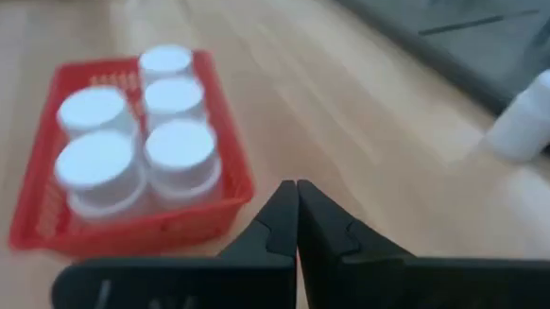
(1) Tell me: the basket at (137, 223) or the spot at pixel (63, 53), which is nearer the camera?
Solution: The basket at (137, 223), I think.
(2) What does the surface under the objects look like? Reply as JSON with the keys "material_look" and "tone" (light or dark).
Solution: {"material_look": "wood", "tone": "light"}
(3) Between the spot at pixel (376, 217) and the spot at pixel (264, 149), what's closest to the camera?
Solution: The nearer one is the spot at pixel (376, 217).
(4) The spot at pixel (376, 217) is how far from the basket at (137, 223)? (in millimeters)
Solution: Estimated: 148 mm.
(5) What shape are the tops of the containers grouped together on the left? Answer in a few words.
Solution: Round and flat
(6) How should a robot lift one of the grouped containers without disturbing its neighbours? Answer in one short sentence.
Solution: Grip it gently by the sides of its lid and lift it straight up.
